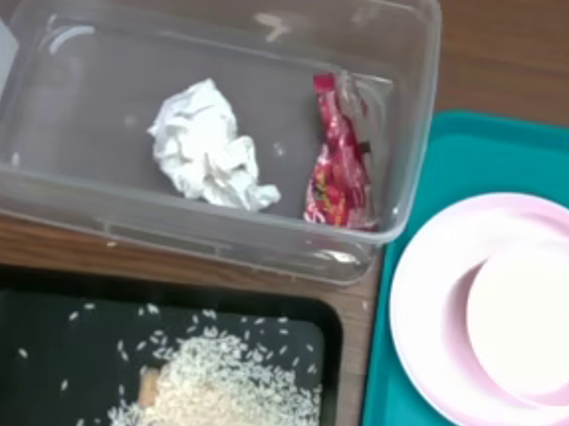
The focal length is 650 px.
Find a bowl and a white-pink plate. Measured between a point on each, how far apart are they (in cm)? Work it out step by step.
Bowl: pixel (554, 318), depth ~ 47.9 cm
White-pink plate: pixel (492, 220), depth ~ 48.8 cm
Offset in the image plane ~ 8.5 cm
Depth offset = 48.8 - 47.9 = 0.9 cm
Total distance = sqrt(offset in the image plane**2 + depth offset**2) = sqrt(8.5**2 + 0.9**2) = 8.5 cm
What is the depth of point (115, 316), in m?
0.47
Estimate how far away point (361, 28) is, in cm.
47.0
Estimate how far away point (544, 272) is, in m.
0.47
